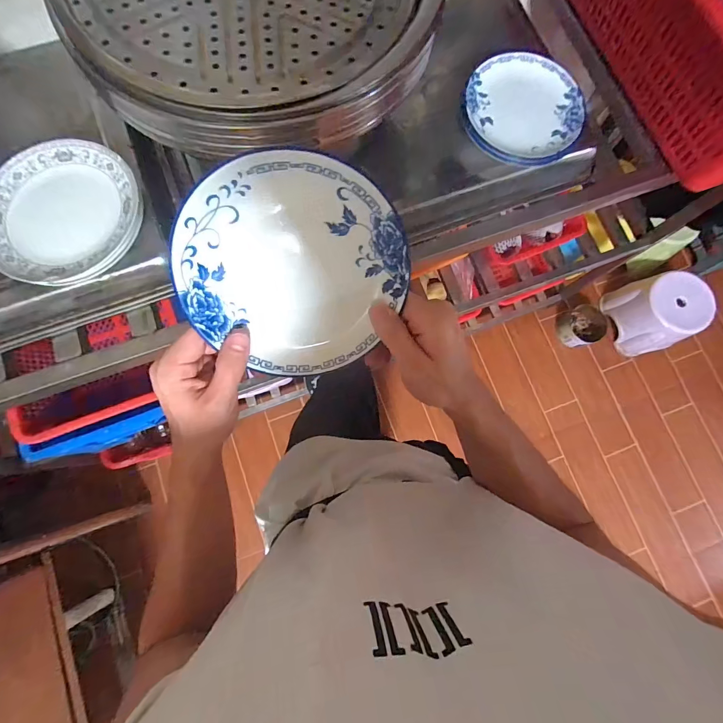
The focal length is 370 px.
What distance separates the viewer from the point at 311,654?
0.191 metres

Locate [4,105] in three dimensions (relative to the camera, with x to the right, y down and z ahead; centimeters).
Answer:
(-45.3, -32.6, 46.6)

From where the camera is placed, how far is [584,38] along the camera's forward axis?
57.9 centimetres

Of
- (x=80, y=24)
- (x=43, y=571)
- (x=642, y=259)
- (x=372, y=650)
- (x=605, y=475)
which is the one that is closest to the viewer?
(x=372, y=650)

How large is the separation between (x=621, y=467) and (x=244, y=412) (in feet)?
4.659

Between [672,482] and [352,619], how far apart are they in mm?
1722

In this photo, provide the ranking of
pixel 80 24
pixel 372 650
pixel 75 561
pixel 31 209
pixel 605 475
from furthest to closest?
pixel 605 475, pixel 75 561, pixel 31 209, pixel 80 24, pixel 372 650

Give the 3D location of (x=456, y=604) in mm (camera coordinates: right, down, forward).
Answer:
(62, 157, 237)

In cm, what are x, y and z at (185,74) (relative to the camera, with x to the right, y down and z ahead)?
(-14.9, -24.4, 31.2)

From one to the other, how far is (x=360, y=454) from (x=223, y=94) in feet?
1.518

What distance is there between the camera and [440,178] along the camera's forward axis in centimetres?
57.2

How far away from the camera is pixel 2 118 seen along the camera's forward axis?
47.4cm

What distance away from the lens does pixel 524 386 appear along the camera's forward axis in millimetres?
1462

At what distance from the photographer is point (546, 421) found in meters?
1.435

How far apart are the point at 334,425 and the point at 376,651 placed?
56.8cm

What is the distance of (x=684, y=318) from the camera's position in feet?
4.274

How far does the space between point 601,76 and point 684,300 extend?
106.8 centimetres

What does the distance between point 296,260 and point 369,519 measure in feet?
0.844

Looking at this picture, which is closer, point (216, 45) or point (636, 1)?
point (216, 45)

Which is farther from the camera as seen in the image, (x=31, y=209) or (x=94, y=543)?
(x=94, y=543)

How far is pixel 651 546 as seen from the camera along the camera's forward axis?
1.405 m

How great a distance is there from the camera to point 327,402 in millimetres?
764

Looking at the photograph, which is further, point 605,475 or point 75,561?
point 605,475
